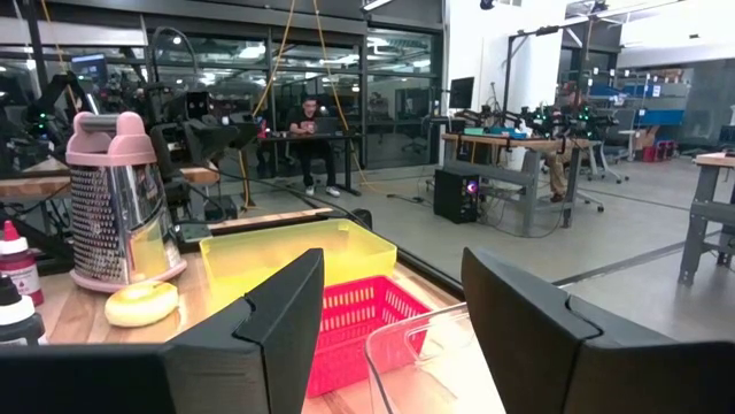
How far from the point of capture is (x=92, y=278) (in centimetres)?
52.5

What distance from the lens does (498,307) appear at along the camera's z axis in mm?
82

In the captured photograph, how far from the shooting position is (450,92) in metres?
3.59

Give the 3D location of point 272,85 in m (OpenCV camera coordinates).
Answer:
(-1.103, -1.394, 4.411)

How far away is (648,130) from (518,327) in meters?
6.53

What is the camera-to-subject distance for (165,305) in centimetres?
46.6

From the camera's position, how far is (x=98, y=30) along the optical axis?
12.380 feet

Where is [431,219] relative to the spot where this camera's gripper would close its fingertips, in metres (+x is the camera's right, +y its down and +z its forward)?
(0.621, 0.135, 3.472)

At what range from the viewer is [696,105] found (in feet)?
16.28

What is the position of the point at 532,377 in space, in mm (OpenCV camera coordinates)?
(32, 33, 71)

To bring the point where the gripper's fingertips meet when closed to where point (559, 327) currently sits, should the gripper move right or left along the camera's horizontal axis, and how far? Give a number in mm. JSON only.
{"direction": "right", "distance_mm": 22}

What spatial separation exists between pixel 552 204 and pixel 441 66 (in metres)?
2.83

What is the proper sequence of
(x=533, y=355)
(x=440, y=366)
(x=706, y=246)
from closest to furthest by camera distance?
(x=533, y=355)
(x=440, y=366)
(x=706, y=246)

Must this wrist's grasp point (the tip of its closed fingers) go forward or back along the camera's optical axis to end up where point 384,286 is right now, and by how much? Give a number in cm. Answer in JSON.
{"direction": "forward", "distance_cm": 35.0}

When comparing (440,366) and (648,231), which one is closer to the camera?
(440,366)

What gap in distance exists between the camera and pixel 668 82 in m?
5.04

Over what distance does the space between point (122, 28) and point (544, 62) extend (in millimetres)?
4603

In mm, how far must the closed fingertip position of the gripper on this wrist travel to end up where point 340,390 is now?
290

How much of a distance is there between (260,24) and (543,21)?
323.3 centimetres

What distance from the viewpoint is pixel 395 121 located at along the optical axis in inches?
202.05

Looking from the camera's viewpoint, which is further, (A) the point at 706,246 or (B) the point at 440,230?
(B) the point at 440,230

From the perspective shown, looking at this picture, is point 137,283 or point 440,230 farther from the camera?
point 440,230

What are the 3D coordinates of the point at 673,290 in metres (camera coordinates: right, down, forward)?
(1.864, 0.528, 2.218)

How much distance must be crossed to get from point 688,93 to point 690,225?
13.303 feet

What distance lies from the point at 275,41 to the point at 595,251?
3.96 m

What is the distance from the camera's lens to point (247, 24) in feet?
13.96

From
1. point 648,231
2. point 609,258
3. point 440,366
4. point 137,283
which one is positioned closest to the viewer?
point 440,366
